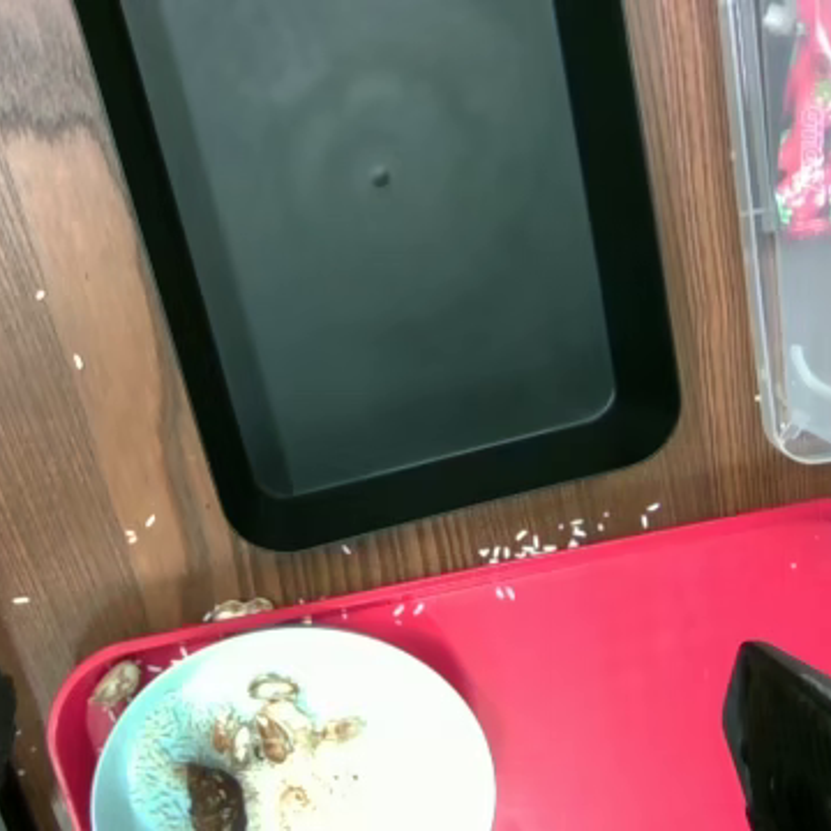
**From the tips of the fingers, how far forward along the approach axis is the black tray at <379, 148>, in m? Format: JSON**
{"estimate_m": 0.255}

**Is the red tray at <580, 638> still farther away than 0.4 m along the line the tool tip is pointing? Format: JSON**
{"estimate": false}

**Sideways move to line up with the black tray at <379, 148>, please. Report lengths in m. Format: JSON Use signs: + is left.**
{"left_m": -0.004}

